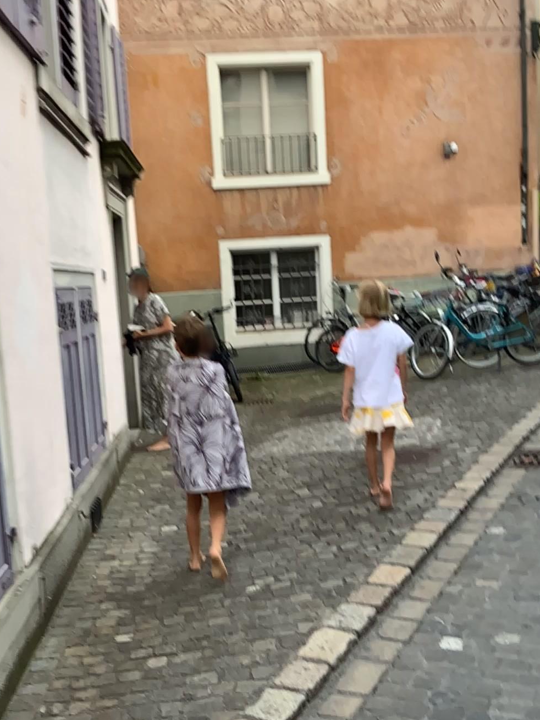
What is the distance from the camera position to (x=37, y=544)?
3.84m

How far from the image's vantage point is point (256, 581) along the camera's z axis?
396cm

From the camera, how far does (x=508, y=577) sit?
12.5ft

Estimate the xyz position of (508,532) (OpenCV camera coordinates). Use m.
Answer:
(1.19, 0.86, 4.38)

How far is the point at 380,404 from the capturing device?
4.97 meters

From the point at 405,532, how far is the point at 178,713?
189 cm

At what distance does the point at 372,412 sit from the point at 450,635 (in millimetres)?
1820

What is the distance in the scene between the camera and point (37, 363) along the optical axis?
414 cm

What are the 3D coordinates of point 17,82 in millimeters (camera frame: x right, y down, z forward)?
(-1147, -1256, 4042)

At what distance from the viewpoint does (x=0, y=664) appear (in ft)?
9.79

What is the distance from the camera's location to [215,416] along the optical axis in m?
4.04

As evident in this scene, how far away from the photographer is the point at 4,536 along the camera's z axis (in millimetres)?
3363

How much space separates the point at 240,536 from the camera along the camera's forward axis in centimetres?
472

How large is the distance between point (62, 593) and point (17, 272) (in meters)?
1.51

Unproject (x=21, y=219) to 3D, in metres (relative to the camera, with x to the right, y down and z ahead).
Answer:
(-1.11, -0.63, 3.96)
